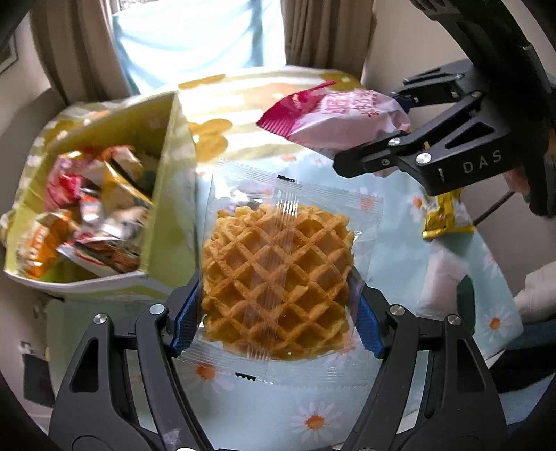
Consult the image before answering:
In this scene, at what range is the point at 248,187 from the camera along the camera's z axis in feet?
0.371

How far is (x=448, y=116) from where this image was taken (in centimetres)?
6.7

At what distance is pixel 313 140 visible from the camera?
0.396 feet

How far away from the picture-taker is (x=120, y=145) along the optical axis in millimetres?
275

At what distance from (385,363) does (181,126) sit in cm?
29.2

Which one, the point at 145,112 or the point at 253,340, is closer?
the point at 253,340

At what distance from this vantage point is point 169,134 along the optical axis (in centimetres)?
19.1

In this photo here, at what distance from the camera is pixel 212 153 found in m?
0.628

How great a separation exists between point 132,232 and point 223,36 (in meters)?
1.419

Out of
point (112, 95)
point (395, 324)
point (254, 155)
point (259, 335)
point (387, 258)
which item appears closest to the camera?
point (395, 324)

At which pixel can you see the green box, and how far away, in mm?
[153, 208], 150 mm

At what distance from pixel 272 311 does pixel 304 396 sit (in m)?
0.164

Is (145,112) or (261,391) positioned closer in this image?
(261,391)

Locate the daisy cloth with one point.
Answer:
[313, 422]

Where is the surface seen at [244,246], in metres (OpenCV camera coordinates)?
(-0.016, 0.016, 0.097)

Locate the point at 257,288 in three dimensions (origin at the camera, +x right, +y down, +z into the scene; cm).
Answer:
(-1.0, 3.3, 9.0)

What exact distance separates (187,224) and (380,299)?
0.214 metres

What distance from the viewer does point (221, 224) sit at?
0.105 m

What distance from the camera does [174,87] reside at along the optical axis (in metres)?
0.905
